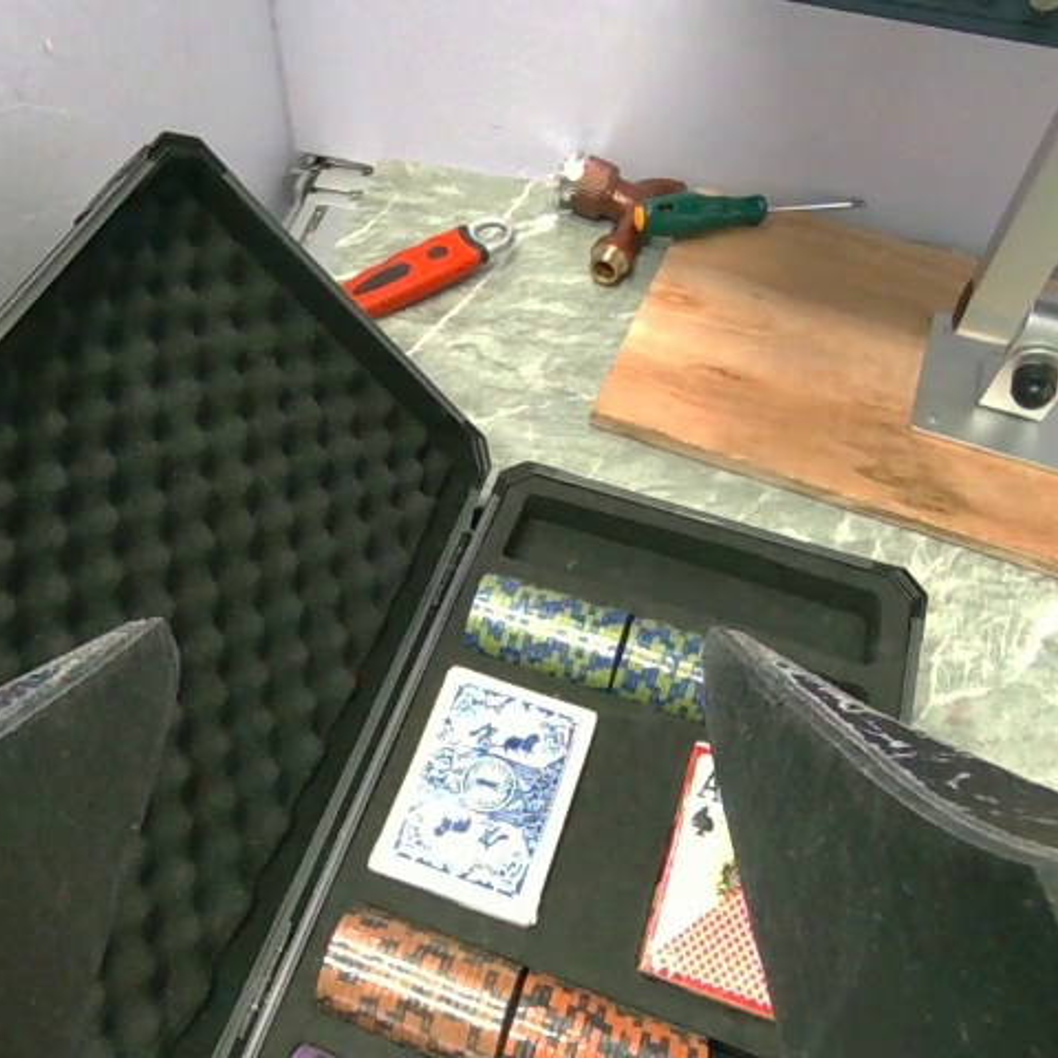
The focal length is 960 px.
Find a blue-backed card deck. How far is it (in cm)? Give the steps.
Pixel: (486, 794)
Opposite edges: (449, 898), (523, 688)
Apparent size = √((523 − 449)² + (898 − 688)²) = 223 px
True size ≈ 8.9 cm
Distance from the camera = focal length × true size / apparent size = 960 × 8.9 / 223 = 38.3 cm
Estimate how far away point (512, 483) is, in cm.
47.4
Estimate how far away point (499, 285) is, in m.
0.624
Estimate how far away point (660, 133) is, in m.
0.642
